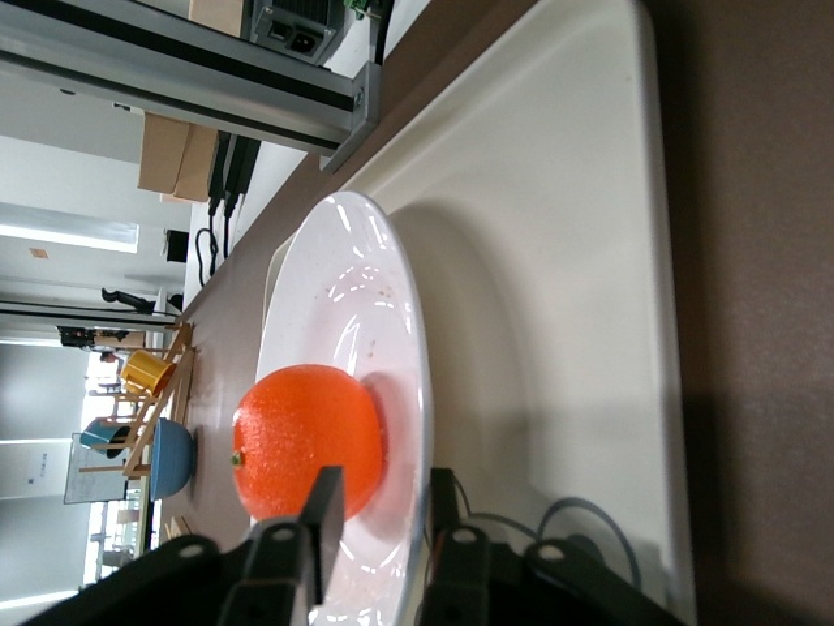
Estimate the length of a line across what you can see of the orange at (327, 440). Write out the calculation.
True size: about 6.4 cm
Endpoints: (233, 442), (382, 440)
Size in pixels = sqrt((382 - 233)^2 + (442 - 440)^2) = 149 px
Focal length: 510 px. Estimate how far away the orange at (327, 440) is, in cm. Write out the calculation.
Depth = focal length * true size / size in pixels = 510 * 6.4 / 149 = 21.9 cm
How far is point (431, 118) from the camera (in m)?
0.222
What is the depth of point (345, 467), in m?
0.208
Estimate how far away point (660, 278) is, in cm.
12.3
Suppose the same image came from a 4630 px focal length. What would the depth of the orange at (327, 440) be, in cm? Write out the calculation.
Depth = focal length * true size / size in pixels = 4630 * 6.4 / 149 = 198.9 cm
